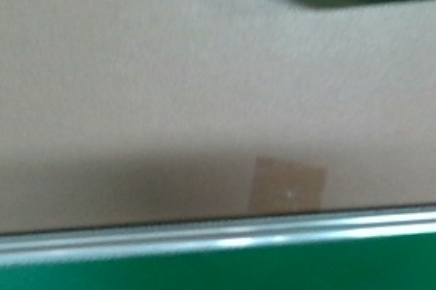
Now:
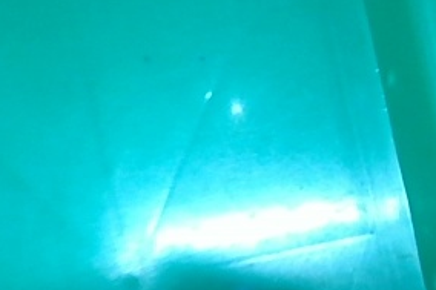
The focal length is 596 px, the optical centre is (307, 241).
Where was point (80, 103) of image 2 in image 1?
out of view
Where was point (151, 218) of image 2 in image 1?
out of view
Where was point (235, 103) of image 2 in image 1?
out of view
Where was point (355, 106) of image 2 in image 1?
out of view
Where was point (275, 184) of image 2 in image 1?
out of view
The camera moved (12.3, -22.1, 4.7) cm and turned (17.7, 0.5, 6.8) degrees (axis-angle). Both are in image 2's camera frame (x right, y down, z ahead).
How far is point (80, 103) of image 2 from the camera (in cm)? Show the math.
Match in image 1: out of view, so can't triangulate
Estimated depth ~ 21.5 cm
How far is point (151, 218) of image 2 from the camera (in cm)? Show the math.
Match in image 1: out of view, so can't triangulate
Estimated depth ~ 21.5 cm
